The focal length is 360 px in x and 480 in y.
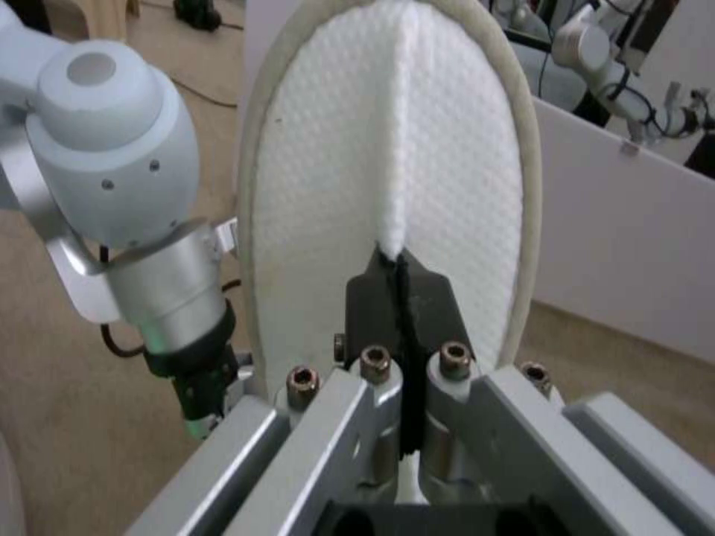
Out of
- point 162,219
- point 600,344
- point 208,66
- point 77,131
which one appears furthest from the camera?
point 208,66

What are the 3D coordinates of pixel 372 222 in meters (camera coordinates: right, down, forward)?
(0.005, -0.013, 0.137)

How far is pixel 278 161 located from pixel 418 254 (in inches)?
2.41

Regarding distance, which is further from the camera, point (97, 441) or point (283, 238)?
point (97, 441)

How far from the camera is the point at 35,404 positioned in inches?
20.99

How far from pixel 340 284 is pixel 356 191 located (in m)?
0.029

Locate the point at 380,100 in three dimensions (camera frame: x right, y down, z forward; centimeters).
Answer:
(0.8, -4.4, 12.7)

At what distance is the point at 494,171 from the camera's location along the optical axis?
0.446 feet

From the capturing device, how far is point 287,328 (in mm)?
159

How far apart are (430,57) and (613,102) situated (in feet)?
4.175

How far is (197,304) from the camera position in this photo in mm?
300

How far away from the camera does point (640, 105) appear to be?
3.630 feet

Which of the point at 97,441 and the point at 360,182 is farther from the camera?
the point at 97,441

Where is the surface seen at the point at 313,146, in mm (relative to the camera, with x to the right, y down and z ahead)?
(-17, -35, 140)

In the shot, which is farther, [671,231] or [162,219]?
[671,231]

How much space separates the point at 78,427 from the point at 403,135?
62.7cm

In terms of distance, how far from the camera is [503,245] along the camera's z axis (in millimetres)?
143

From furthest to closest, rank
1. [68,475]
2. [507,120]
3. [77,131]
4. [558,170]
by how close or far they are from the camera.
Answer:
[558,170], [68,475], [77,131], [507,120]

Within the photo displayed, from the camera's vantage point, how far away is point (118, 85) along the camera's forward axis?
0.234 metres

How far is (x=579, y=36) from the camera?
97.4cm

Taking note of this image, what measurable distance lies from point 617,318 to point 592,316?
0.276 ft

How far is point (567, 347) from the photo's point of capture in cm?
104.8

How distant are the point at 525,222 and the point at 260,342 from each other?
0.118 meters
